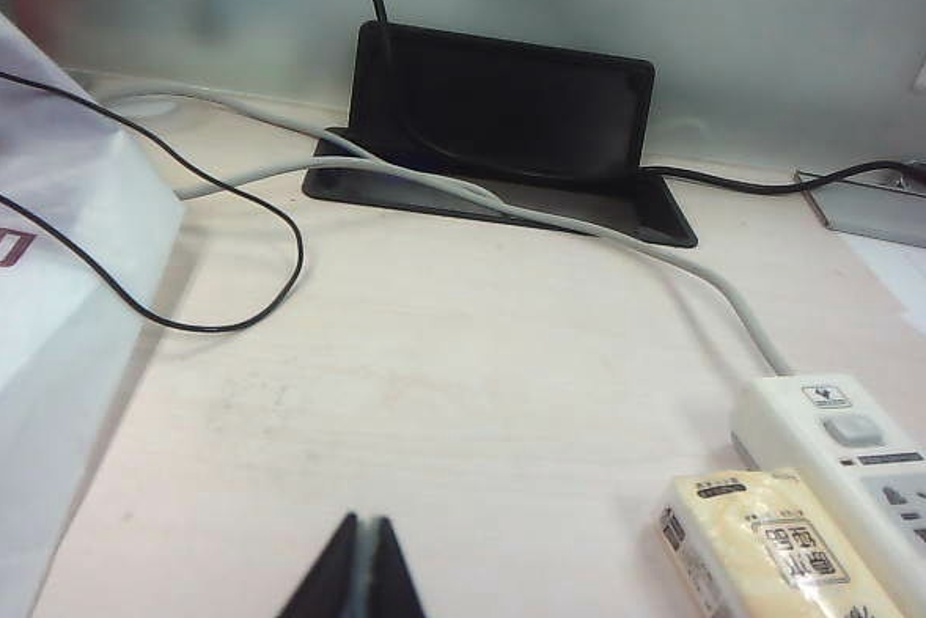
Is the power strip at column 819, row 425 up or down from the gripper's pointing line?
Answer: Down.
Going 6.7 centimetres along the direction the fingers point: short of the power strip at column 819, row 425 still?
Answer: Yes.
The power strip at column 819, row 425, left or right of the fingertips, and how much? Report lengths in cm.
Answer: Right 16.1 centimetres.
